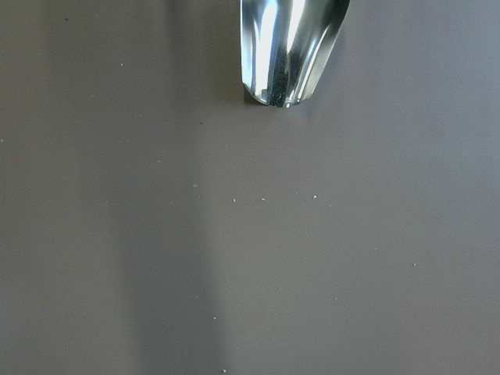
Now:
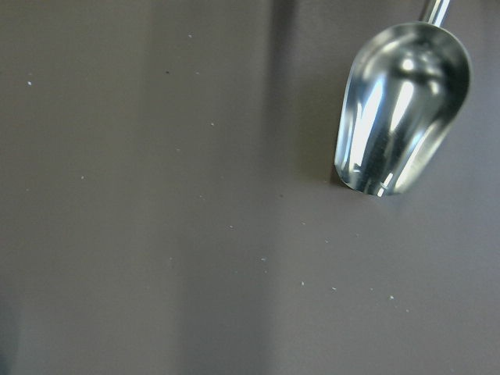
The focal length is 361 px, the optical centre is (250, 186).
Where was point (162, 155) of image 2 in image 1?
[78, 104]
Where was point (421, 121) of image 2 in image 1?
[314, 28]
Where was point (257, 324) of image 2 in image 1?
[200, 245]
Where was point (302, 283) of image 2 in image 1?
[234, 200]
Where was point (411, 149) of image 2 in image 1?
[309, 57]
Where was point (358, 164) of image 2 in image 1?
[265, 80]
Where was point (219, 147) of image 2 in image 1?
[132, 86]
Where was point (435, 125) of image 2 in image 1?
[327, 29]
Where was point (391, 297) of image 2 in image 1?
[315, 196]
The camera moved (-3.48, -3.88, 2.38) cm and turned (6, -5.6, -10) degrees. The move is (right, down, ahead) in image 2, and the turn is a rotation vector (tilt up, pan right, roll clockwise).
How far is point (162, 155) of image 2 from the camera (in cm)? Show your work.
Same point in image 1: (78, 104)
Lens distortion: small
Without the rotation = (78, 104) rotated by (-6, 5.6, 10) degrees = (135, 121)
Parallax in y = 121 - 155 = -34 px
Pixels from centre = 121 - 186 = -65 px
Depth = (focal length · move down - pixels from centre · move ahead) / parallax = (361 · (-3.88) - (-65) · 2.38) / (-34) = (-1400.68 - (-154.7)) / (-34) = -1245.98 / (-34) = 36.6 cm
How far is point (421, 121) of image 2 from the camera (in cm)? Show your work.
Same point in image 1: (314, 28)
Lens distortion: small
Without the rotation = (314, 28) rotated by (-6, 5.6, 10) degrees = (371, 84)
Parallax in x = 371 - 421 = -50 px
Pixels from centre = 371 - 250 = 121 px
Depth = (focal length · move right - pixels from centre · move ahead) / parallax = (361 · (-3.48) - 121 · 2.38) / (-50) = (-1256.28 - 287.98) / (-50) = -1544.26 / (-50) = 30.9 cm
